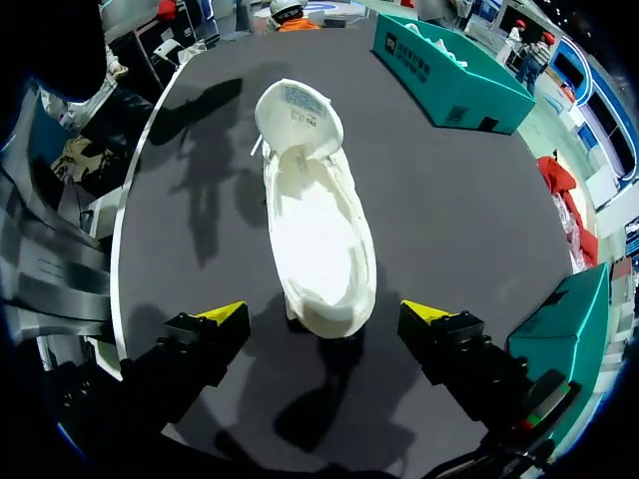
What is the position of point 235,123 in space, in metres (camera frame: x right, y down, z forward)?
(-0.158, -0.195, 0.328)

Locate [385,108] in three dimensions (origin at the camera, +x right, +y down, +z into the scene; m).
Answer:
(0.123, -0.233, 0.343)

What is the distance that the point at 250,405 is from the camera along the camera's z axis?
184mm

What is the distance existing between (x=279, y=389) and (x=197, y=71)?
80.1 cm

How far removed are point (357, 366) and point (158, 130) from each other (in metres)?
0.590

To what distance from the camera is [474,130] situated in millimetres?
341

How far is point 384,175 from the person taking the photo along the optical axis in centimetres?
28.9

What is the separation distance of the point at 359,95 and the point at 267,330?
0.432 meters

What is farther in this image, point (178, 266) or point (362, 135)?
point (362, 135)

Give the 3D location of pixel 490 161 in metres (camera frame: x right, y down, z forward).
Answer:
(0.345, -0.141, 0.312)

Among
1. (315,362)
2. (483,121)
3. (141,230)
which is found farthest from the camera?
(483,121)

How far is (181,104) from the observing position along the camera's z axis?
36.8 cm

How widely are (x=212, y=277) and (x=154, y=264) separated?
11.2cm

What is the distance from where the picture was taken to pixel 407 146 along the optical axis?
12.22 inches

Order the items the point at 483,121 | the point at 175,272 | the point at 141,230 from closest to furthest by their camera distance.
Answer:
the point at 175,272 → the point at 141,230 → the point at 483,121

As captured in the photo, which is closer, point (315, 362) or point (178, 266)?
point (315, 362)

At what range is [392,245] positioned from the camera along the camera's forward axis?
0.254 meters

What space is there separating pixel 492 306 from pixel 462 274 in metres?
0.082

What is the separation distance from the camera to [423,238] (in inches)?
10.13

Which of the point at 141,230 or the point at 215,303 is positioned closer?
the point at 215,303

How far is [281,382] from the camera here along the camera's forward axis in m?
0.198

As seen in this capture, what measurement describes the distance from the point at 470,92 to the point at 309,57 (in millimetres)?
408

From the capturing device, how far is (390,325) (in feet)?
0.727
